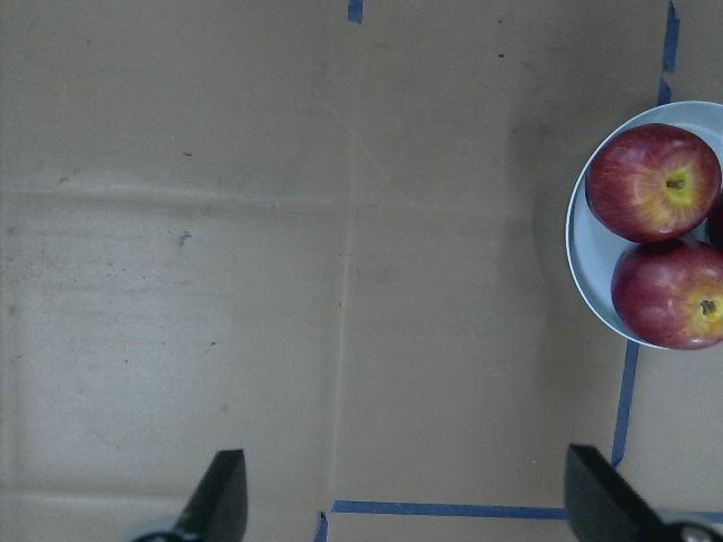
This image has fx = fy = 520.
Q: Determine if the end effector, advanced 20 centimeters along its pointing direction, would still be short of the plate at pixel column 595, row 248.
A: yes
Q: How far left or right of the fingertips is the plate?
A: My estimate is 16.2 centimeters to the right.
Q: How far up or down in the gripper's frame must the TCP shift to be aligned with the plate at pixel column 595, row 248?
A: Shift 5.1 centimeters up.
